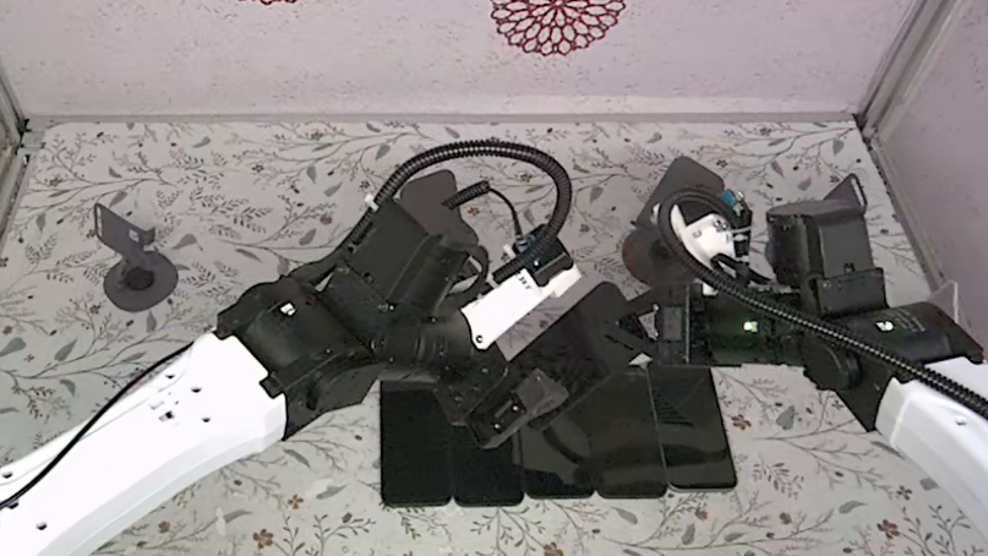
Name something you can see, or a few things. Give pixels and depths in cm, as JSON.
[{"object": "black phone on purple stand", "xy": [420, 459], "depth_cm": 92.6}, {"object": "far left grey stand", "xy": [143, 278], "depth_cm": 106.4}]
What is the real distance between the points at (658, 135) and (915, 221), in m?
0.350
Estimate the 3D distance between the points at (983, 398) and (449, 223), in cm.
32.9
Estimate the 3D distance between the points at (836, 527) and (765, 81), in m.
0.613
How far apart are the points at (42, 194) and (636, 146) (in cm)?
77.9
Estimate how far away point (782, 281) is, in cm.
66.1
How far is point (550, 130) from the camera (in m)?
1.241
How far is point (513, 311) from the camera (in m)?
0.642
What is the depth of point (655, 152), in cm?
121.3
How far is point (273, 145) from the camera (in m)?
1.220
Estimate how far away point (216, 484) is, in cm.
91.5
